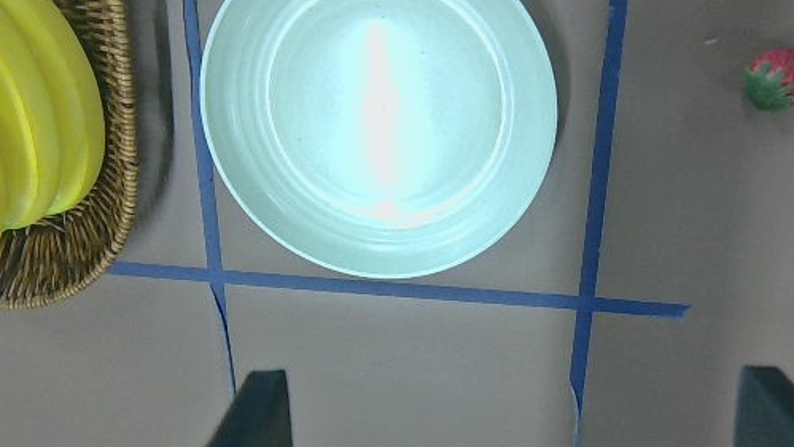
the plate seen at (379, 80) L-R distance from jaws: Left 6.2 cm.
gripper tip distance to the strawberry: 28.2 cm.
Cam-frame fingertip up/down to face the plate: Up.
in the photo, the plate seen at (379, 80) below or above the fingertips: Above.
